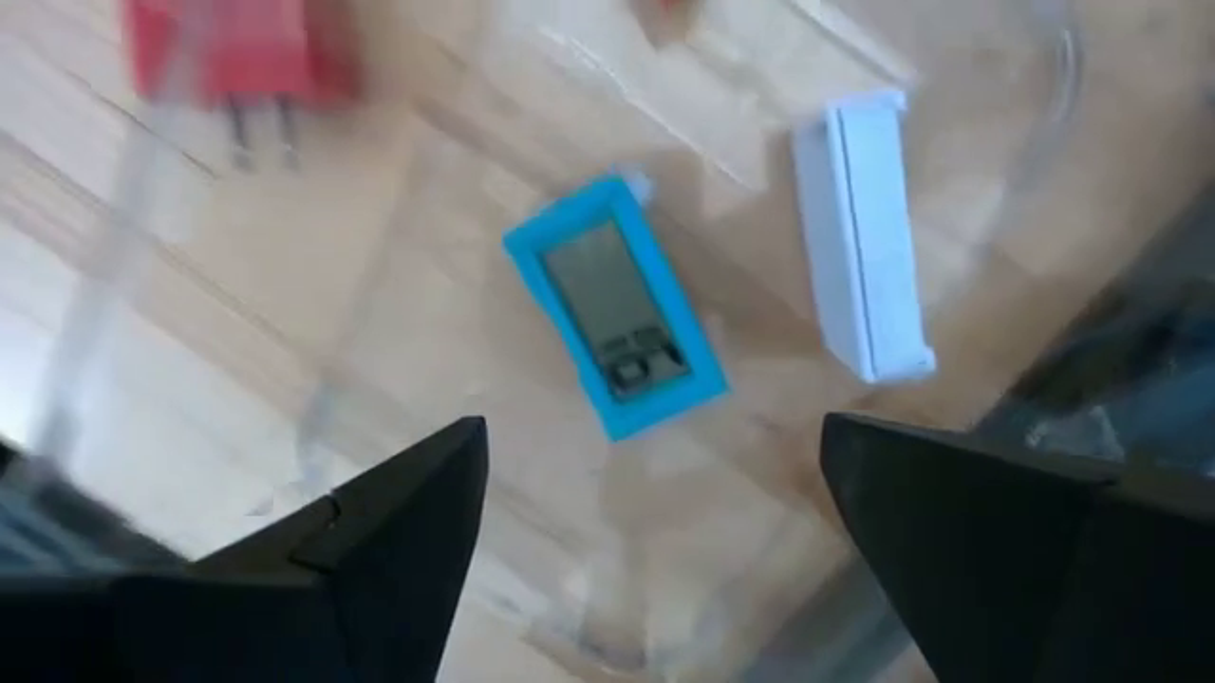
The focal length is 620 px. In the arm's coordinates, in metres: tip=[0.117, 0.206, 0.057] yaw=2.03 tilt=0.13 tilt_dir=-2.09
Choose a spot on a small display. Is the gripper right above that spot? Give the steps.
Small display: at (593, 268)
Where the gripper would land: (661, 358)
Error right in the image ≈ -0.018 m
Error up in the image ≈ 0.023 m
Image right, in the arm's axes = (cos(yaw), sin(yaw)) = (cos(2.03), sin(2.03)) = (-0.443, 0.896)
Image up, in the arm's axes = (-sin(yaw), cos(yaw)) = (-0.896, -0.443)
Move = error right × image right + error up × image up = -0.018 × (-0.443, 0.896) + 0.023 × (-0.896, -0.443) = (-0.013, -0.026) m
Goal = tip + move = (0.117, 0.206) + (-0.013, -0.026) = (0.104, 0.180) m
Distance to move = √((-0.013)² + (-0.026)²) = 0.029 m
Lined up (within 0.02 m)? 0.029 ≥ 0.02, so no
